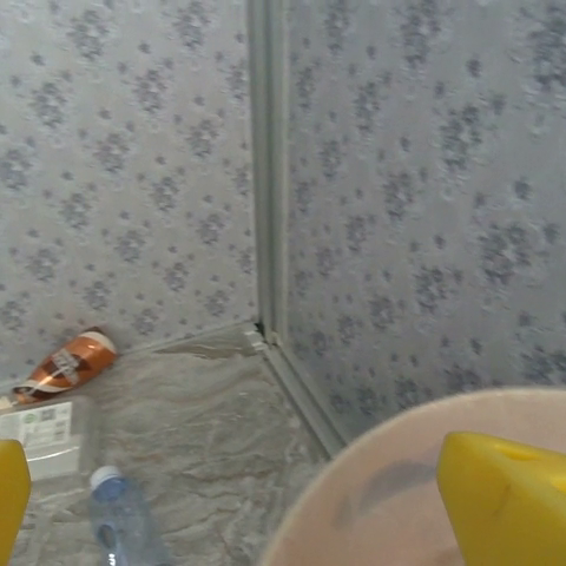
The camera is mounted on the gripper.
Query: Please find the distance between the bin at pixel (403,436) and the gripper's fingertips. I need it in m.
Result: About 0.125 m.
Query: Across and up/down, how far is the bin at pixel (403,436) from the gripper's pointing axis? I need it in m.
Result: Right: 0.073 m, down: 0.067 m.
